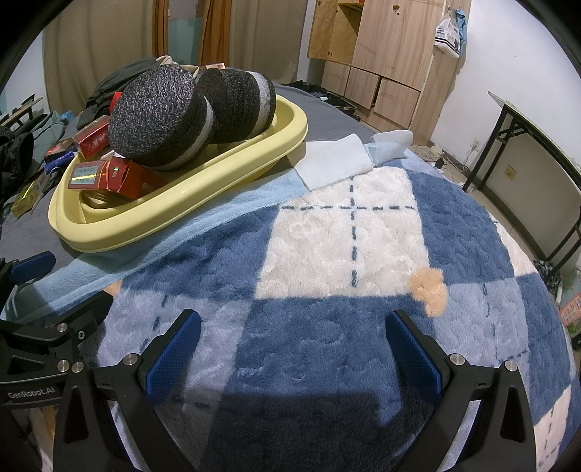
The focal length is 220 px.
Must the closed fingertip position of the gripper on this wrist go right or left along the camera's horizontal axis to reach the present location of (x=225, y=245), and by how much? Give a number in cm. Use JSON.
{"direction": "left", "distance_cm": 4.5}

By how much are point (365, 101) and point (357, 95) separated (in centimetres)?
9.8

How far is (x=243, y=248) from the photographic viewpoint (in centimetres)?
14.6

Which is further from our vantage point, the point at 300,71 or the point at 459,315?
the point at 300,71

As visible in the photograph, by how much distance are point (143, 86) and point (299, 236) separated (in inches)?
6.39

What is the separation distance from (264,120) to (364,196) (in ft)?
0.376

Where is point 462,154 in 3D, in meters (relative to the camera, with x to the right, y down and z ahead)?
(1.355, -0.739, 1.273)

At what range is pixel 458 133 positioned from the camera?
1230 millimetres

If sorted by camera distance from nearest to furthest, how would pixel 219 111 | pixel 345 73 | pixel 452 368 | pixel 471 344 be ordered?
pixel 452 368 → pixel 471 344 → pixel 219 111 → pixel 345 73

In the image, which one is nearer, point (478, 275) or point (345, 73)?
point (478, 275)

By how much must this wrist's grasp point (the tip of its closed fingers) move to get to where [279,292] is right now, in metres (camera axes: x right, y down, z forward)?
(-0.008, -0.012, -0.004)

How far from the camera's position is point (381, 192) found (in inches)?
7.14

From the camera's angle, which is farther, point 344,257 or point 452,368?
point 344,257

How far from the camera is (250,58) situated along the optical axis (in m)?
1.256

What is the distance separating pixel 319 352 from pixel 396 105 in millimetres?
1750

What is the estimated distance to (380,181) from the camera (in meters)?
0.192

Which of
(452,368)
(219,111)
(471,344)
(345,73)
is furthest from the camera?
(345,73)

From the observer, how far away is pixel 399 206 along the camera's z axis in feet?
0.559

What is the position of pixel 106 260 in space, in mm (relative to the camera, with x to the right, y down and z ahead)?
(-130, 9, 119)

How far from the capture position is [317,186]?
0.618ft

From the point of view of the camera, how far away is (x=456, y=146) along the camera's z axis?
129.6 centimetres

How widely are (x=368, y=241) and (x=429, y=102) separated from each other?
1.735m

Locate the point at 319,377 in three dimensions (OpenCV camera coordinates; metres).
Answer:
(0.013, 0.061, 0.092)

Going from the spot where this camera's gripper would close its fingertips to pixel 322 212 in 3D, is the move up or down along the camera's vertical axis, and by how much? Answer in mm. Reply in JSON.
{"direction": "up", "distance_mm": 64}

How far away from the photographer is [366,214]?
0.166 m

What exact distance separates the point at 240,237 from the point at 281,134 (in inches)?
4.18

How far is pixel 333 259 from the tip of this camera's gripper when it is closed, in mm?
41
